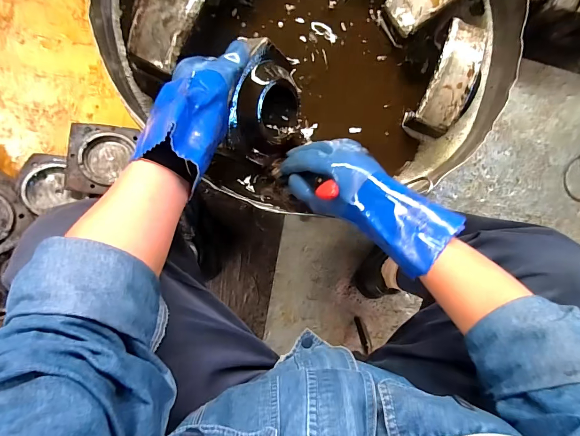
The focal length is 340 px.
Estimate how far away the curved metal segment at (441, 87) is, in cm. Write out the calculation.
Opposite edges: (478, 26), (420, 141)
Real size ~ 19.4 cm
Apparent size = sqrt((478 - 420)**2 + (141 - 26)**2) = 129 px
Distance = focal length * real size / apparent size = 340 * 19.4 / 129 = 51.1 cm
